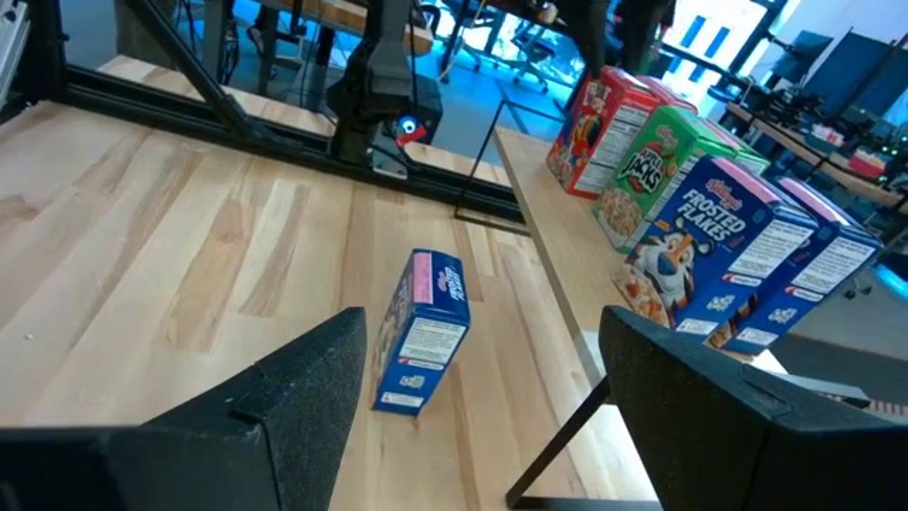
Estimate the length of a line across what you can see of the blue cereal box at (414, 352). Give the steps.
Physical span: about 13.6 cm
Opposite edges: (392, 411), (451, 257)
Span in pixels = sqrt((451 - 392)^2 + (411 - 257)^2) = 165 px
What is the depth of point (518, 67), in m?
3.941
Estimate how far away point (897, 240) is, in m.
2.970
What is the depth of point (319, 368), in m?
0.076
